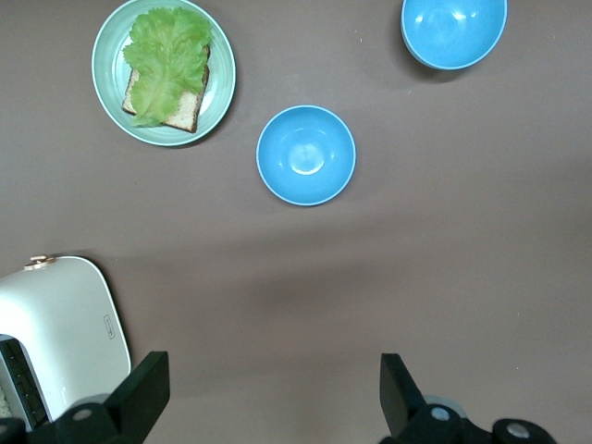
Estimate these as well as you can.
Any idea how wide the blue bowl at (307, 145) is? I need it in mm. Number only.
134
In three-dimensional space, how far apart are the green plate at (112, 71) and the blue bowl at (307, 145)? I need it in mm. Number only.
297
